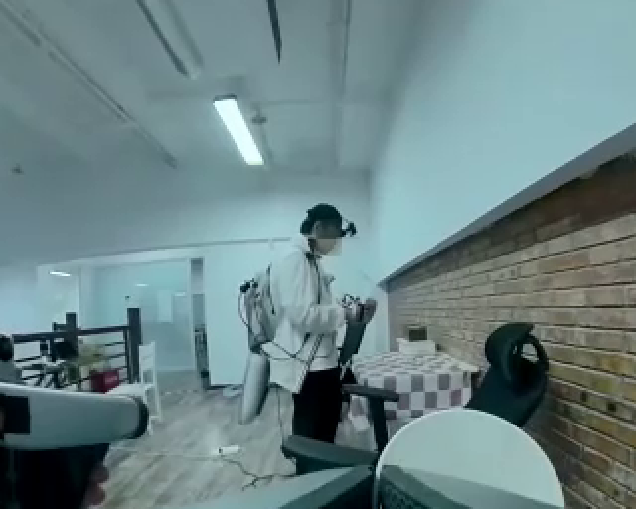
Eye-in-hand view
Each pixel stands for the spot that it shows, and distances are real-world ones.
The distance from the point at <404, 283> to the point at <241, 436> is 2136 millimeters.
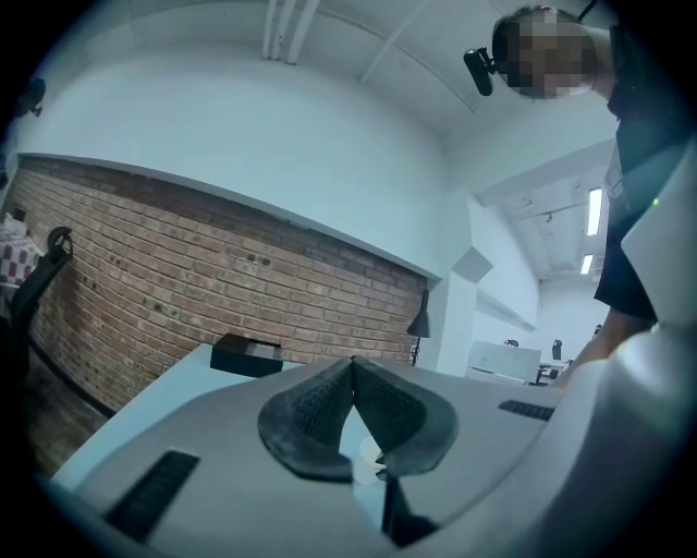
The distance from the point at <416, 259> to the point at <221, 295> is 1059 millimeters.
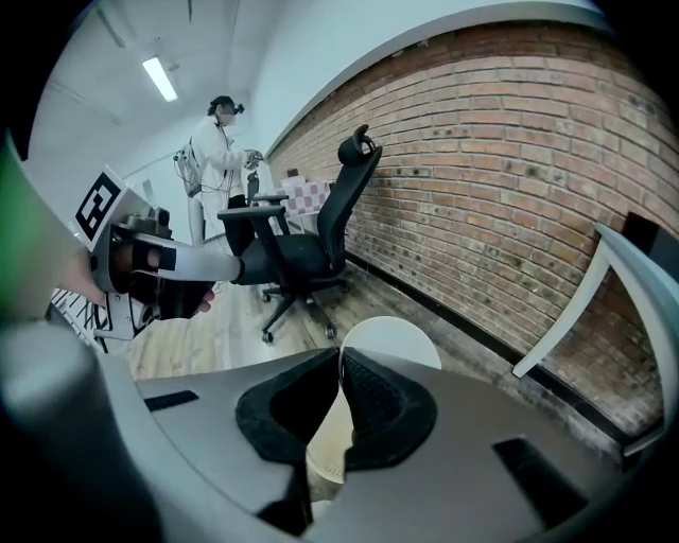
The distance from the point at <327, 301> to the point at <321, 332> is 258 millimeters.
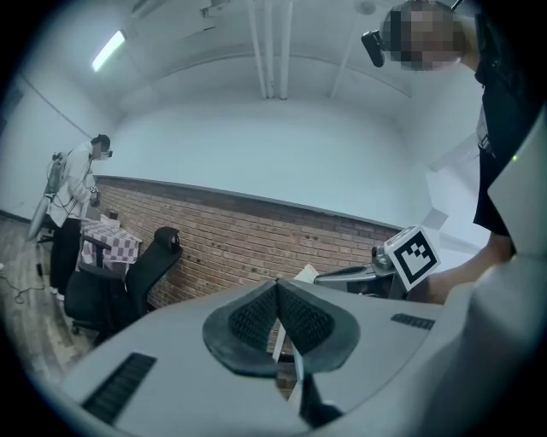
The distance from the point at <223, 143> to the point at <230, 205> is 623 millimeters.
